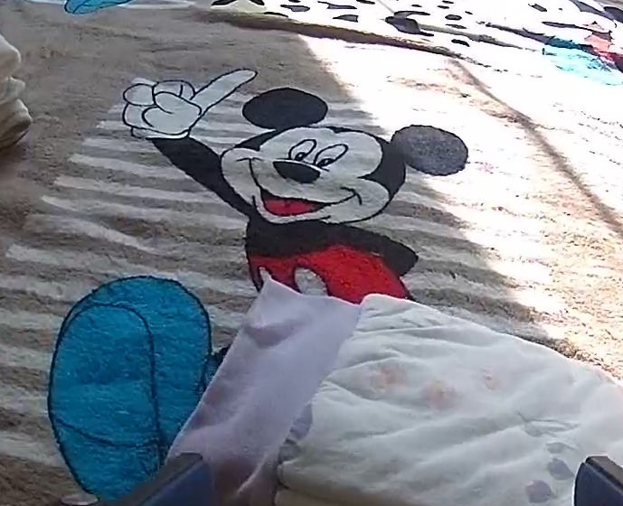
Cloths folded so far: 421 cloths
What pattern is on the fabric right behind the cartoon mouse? Pale and brown stripes.
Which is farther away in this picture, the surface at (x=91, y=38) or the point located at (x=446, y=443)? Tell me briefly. The surface at (x=91, y=38) is further.
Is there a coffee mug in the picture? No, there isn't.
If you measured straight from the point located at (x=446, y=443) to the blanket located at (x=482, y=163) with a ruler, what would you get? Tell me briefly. approx 27.4 centimetres
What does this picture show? A pale quilted cloth with a lilac part lies between the gripper's tips, on top of a fuzzy brown and white fabric printed with Mickey Mouse.
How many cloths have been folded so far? So far, 421 cloths have been folded.
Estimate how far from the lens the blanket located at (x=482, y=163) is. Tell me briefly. Maybe 43.5 centimetres.
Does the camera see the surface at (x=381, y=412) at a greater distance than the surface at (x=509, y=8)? nope
